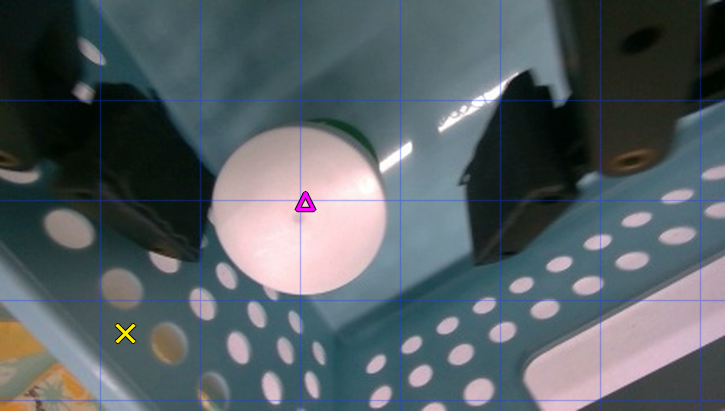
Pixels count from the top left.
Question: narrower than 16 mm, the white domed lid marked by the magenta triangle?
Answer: nope

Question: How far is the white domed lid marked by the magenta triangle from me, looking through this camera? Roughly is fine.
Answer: 85 mm

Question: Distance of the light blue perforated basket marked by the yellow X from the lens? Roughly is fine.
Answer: 71 mm

